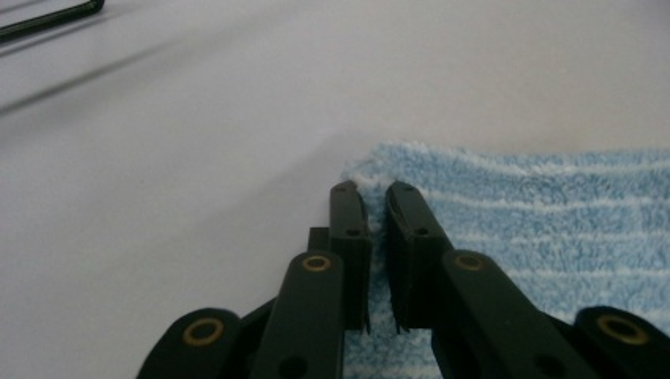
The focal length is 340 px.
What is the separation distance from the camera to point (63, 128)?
0.377ft

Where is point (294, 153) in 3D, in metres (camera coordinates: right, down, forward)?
(-0.015, -0.014, 0.130)

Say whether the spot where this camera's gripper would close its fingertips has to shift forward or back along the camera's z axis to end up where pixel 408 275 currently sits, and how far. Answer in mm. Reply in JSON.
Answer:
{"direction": "back", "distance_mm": 36}

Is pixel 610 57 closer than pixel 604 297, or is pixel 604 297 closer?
pixel 604 297

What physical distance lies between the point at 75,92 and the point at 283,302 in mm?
116

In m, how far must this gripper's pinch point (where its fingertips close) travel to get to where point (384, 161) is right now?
0.02

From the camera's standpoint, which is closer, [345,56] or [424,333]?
[424,333]

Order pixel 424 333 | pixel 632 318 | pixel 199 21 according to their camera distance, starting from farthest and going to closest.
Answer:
pixel 199 21, pixel 424 333, pixel 632 318

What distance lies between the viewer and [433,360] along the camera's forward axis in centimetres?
9.1

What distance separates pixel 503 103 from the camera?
16.4cm

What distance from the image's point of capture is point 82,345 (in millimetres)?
94

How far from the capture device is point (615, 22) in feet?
0.69

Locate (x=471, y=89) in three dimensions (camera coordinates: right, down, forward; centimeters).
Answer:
(6.5, -4.8, 16.3)

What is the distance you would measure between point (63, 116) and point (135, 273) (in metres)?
0.06

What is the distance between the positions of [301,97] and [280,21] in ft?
0.13

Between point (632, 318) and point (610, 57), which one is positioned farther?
point (610, 57)

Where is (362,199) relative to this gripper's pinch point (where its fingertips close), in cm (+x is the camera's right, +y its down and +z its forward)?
(-0.2, -0.5, -1.4)

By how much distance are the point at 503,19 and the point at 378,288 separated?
0.567 ft

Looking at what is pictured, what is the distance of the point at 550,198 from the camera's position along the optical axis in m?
0.12

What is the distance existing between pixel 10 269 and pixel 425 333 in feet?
0.39

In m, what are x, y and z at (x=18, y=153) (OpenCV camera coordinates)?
(-0.101, -0.011, 0.109)

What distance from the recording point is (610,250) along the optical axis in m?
0.11

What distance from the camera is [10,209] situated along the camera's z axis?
103 mm

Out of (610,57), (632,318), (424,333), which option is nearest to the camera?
(632,318)

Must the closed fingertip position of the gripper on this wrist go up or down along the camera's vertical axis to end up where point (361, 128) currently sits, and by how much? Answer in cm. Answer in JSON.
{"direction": "up", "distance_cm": 3.2}

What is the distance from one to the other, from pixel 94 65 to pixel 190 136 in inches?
1.79

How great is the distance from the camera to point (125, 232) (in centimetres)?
10.7
